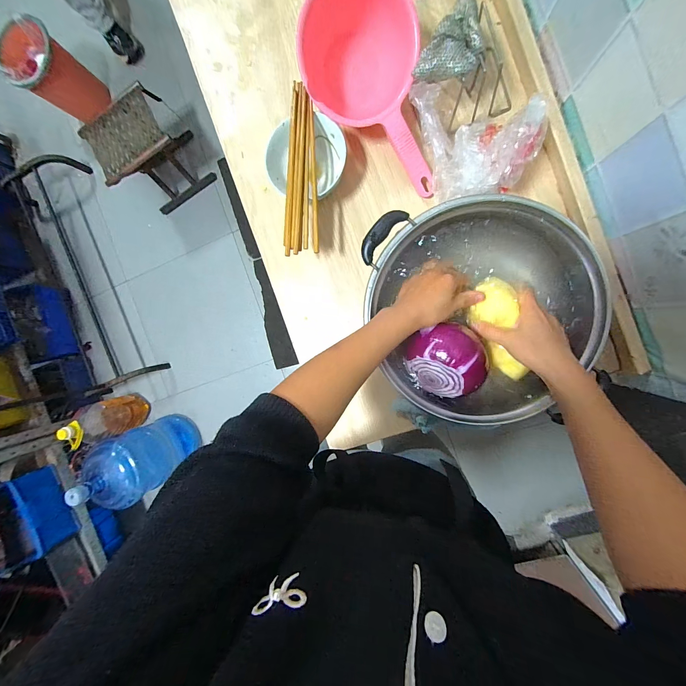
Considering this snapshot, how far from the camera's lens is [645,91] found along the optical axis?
30.3 centimetres

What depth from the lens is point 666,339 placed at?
0.372 metres

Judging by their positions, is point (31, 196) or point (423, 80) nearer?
point (423, 80)

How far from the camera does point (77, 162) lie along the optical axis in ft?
4.563

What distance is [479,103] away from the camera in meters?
0.443

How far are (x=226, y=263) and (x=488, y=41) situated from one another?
4.062 feet

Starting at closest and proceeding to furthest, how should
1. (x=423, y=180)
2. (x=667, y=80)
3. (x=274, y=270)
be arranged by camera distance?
(x=667, y=80), (x=423, y=180), (x=274, y=270)

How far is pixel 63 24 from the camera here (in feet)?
4.195

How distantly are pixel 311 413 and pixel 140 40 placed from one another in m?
1.984

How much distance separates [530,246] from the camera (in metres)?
0.388

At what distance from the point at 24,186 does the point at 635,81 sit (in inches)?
85.13

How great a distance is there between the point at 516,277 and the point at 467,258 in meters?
0.068

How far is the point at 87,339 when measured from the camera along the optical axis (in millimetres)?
1413

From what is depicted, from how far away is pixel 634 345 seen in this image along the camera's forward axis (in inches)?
16.15

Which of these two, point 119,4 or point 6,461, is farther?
point 119,4

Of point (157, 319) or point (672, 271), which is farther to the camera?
point (157, 319)

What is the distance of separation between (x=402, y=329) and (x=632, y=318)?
33.9 centimetres

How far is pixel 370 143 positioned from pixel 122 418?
4.944 feet

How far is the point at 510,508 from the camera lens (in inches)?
47.09

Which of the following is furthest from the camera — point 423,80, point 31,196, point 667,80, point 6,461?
point 31,196

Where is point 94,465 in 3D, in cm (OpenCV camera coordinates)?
(-87.8, 43.4, 104.3)

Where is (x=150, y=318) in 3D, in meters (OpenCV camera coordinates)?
(-0.933, -0.121, 1.435)

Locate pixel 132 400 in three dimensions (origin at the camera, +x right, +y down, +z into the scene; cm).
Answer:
(-98.7, 27.0, 138.3)
